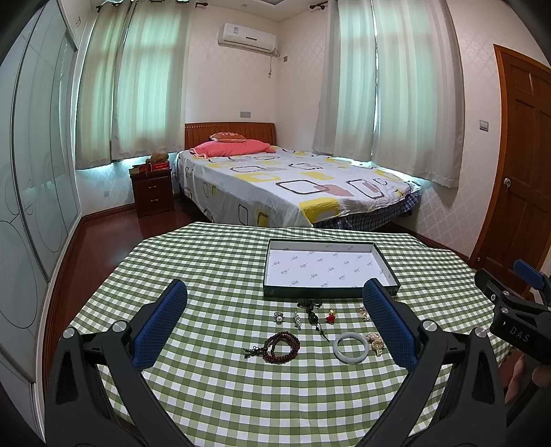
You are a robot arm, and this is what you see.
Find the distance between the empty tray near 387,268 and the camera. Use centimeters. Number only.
51
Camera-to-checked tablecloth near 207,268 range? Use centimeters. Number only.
53
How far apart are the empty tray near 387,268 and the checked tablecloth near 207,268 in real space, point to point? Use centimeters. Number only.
49
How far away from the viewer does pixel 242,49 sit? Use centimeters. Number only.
224
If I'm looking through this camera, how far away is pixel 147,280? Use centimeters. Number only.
46
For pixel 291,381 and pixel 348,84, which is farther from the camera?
pixel 348,84
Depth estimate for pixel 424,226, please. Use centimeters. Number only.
163
